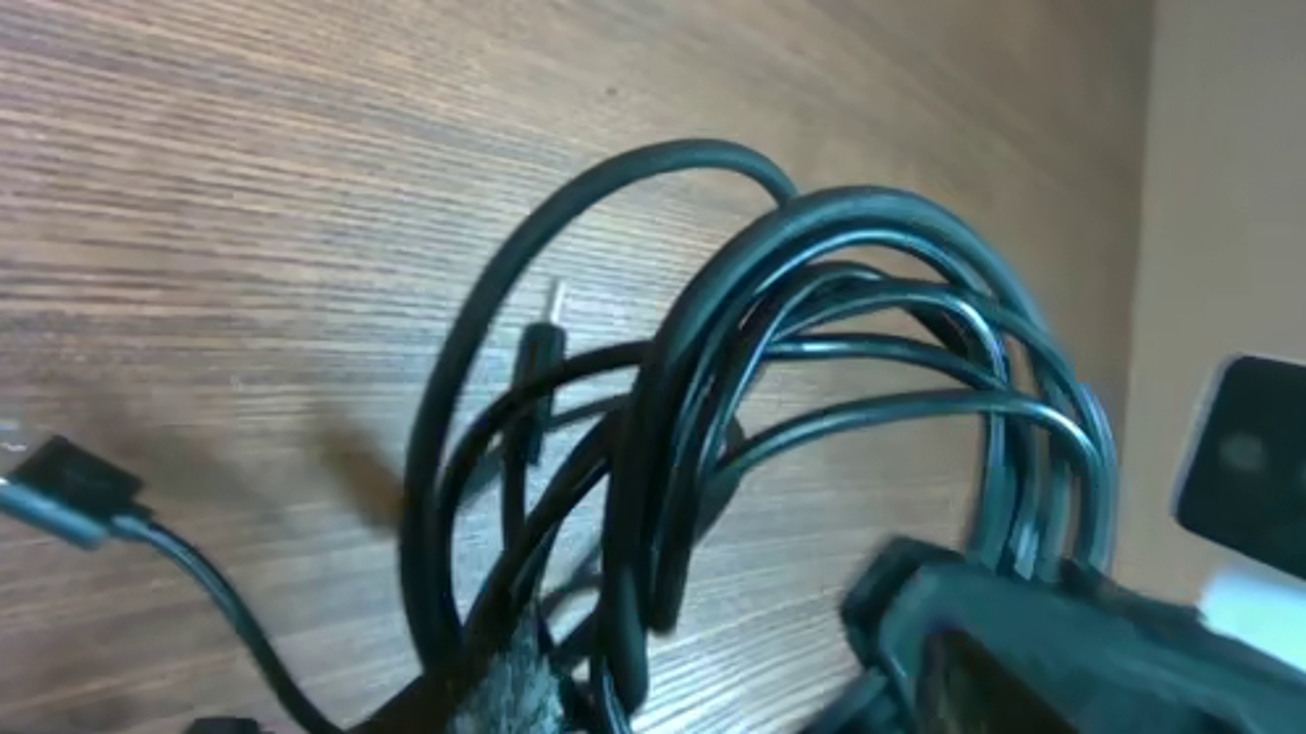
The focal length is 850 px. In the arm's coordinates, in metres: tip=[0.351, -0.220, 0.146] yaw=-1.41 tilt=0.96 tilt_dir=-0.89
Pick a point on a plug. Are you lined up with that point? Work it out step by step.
Plug: pixel (69, 496)
Spot straight below the gripper: (202, 477)
Gap right in the image ≈ -0.025 m
Gap up in the image ≈ 0.000 m
Image right, in the arm's axes = (cos(yaw), sin(yaw)) = (cos(-1.41), sin(-1.41)) = (0.160, -0.987)
Image up, in the arm's axes = (-sin(yaw), cos(yaw)) = (0.987, 0.160)
Move = gap right × image right + gap up × image up = -0.025 × (0.160, -0.987) + 0.000 × (0.987, 0.160) = (-0.004, 0.025) m
Goal = tip + move = (0.351, -0.220) + (-0.004, 0.025) = (0.347, -0.195) m
Length of the move = √((-0.004)² + 0.025²) = 0.025 m
Lined up (within 0.02 m)? 0.025 ≥ 0.02, so no
